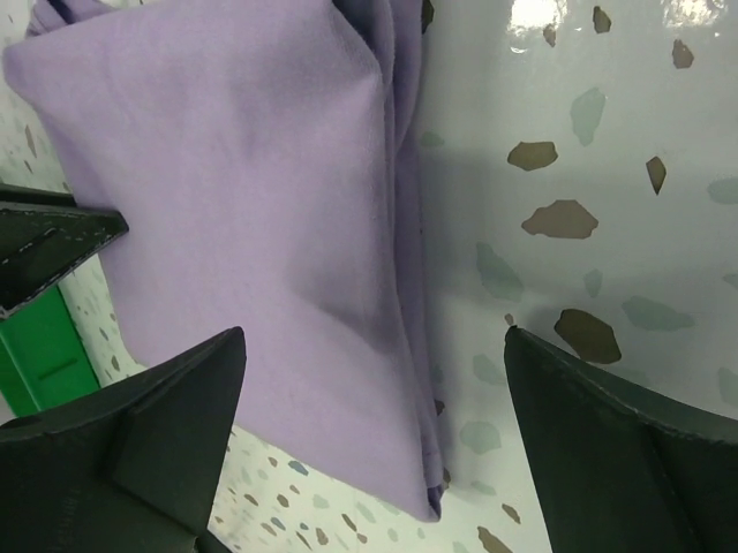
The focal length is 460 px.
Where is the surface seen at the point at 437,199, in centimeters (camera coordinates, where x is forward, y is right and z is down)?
(15.4, 2.0, -2.8)

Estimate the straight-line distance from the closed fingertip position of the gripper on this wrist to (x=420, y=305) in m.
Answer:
0.029

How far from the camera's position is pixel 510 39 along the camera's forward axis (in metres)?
0.120

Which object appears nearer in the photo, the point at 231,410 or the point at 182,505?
the point at 182,505

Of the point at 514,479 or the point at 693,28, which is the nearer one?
the point at 693,28

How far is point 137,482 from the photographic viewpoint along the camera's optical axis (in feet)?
0.272

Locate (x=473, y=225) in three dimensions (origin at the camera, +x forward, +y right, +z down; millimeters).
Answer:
(150, 31, -19)

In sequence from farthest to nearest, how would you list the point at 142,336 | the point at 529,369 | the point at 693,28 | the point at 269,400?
1. the point at 142,336
2. the point at 269,400
3. the point at 529,369
4. the point at 693,28

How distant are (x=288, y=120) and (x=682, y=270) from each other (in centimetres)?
11.9

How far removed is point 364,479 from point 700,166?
0.557 ft

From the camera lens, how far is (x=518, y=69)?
0.122 metres

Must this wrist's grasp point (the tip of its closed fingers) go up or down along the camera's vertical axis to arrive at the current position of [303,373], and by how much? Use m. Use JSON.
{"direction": "down", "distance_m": 0.021}

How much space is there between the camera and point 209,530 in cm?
50.5

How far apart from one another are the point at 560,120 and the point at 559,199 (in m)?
0.022

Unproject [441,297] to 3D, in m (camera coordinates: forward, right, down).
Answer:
(0.171, 0.024, 0.005)

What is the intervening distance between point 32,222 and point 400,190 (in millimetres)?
223

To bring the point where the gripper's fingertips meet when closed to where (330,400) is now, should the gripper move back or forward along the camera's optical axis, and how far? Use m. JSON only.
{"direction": "forward", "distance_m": 0.042}

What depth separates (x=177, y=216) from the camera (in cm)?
22.4

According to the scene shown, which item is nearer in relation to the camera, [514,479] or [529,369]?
[529,369]

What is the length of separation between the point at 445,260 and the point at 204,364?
88 millimetres

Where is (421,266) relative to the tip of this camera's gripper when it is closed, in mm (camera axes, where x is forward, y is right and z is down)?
(17, 17, -24)

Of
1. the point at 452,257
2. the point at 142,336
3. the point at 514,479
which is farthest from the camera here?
the point at 142,336

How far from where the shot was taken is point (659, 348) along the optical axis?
0.130 m

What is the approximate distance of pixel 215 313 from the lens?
0.235m

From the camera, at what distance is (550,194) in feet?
0.428

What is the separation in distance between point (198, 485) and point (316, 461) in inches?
4.56

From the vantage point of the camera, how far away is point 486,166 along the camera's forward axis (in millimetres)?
139
